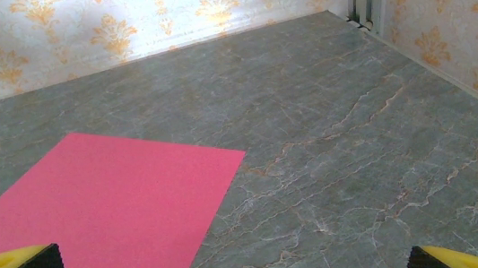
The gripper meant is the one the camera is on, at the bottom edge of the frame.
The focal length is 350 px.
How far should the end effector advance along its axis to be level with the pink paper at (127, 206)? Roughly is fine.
The pink paper at (127, 206) lies ahead of the gripper tips, along the gripper axis, by 14 cm.
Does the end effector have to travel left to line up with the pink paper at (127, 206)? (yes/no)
yes
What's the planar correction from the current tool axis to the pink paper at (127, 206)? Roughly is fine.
To center the pink paper at (127, 206) on the tool axis, the gripper moves 8 cm to the left and 9 cm down.
